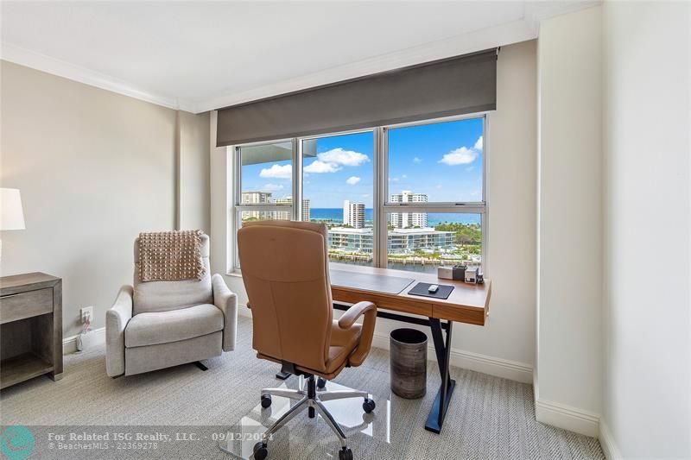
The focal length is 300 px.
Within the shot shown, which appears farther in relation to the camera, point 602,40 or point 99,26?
point 99,26

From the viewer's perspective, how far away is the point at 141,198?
10.2 ft

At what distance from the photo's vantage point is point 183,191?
11.3 feet

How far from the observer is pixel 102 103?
279cm

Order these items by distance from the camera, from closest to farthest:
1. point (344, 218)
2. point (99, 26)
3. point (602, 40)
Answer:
point (602, 40)
point (99, 26)
point (344, 218)

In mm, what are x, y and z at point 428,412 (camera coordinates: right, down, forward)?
(515, 1132, 1850)

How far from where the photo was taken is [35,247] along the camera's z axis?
2.42 m

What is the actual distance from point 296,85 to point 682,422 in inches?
123

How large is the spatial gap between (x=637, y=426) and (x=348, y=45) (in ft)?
8.83

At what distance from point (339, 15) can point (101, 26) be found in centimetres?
161

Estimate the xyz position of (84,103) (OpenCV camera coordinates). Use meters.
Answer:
(-2.34, -1.14, 2.68)

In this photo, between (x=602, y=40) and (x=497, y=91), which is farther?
(x=497, y=91)

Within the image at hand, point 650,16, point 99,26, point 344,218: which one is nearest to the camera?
point 650,16

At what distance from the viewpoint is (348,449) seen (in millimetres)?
1449

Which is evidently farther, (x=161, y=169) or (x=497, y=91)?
(x=161, y=169)

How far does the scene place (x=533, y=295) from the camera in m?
2.15

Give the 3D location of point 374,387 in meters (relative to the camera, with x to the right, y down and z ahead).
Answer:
(0.20, 1.12, 2.12)

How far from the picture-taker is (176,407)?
189cm

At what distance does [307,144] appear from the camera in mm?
3271

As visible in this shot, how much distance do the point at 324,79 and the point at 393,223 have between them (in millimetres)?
1435

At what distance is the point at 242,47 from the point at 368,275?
2.02 metres

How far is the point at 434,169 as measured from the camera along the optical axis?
2572mm

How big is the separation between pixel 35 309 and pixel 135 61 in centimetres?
205
